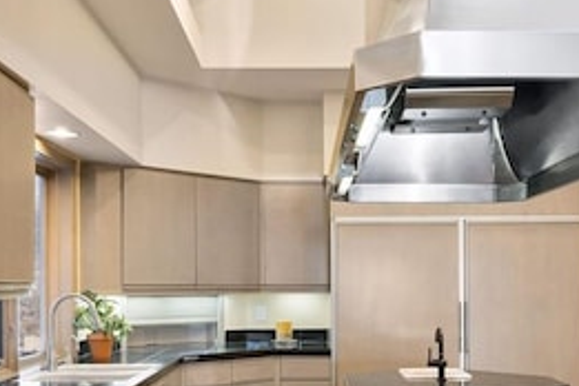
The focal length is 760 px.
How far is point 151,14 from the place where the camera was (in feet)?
12.9

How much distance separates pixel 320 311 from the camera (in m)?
5.79

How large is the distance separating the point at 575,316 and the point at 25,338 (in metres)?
3.43

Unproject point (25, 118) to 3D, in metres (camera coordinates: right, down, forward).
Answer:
(-0.96, -0.26, 2.87)

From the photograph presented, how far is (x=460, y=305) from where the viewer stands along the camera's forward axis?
16.2 ft

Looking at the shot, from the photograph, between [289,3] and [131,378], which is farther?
[289,3]

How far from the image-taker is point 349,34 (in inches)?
199

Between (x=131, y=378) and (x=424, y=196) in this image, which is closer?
(x=424, y=196)

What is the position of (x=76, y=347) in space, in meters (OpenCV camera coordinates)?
(-1.27, 0.92, 4.49)

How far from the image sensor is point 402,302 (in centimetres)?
498

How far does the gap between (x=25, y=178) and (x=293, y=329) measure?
3242mm

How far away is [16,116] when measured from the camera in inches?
109

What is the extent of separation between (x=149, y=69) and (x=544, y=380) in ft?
10.1

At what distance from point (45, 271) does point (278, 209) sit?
176cm

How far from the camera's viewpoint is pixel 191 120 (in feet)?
17.6

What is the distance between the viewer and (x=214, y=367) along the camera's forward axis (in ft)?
15.9

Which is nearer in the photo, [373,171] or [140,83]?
[373,171]

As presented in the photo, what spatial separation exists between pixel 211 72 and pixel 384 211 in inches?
56.2

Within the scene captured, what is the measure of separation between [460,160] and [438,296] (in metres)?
2.37

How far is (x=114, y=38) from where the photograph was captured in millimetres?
4313

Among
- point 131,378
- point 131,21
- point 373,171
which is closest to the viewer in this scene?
point 373,171

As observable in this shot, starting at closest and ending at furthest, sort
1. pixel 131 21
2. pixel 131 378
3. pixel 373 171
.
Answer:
pixel 373 171 < pixel 131 378 < pixel 131 21
